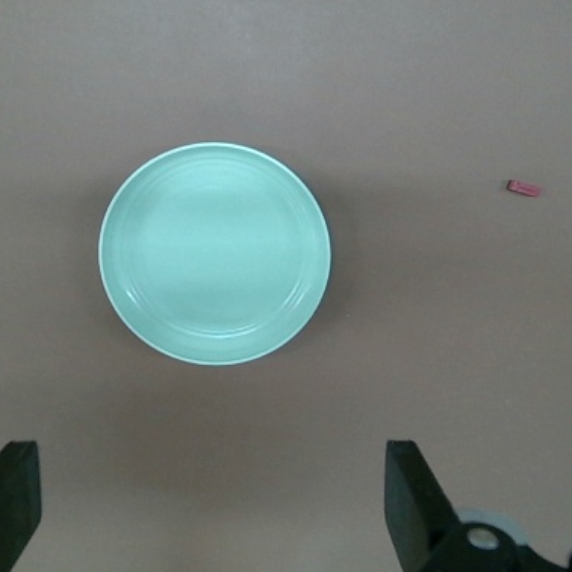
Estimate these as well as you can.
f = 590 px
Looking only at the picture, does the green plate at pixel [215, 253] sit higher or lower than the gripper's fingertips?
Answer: Higher.
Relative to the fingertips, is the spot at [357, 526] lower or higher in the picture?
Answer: Lower.
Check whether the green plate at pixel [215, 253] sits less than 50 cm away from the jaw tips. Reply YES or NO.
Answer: YES.
